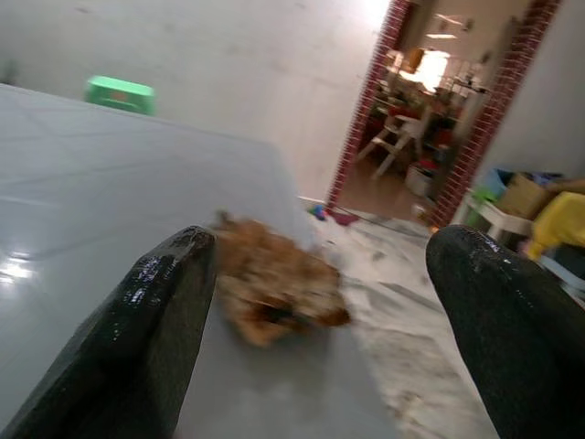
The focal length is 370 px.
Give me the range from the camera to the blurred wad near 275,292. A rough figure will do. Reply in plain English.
Somewhere near 26 cm.
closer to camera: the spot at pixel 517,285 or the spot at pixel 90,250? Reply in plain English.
The spot at pixel 517,285, I think.
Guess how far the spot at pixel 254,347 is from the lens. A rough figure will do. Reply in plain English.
Somewhere near 26 cm.
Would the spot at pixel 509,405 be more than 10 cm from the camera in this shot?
no
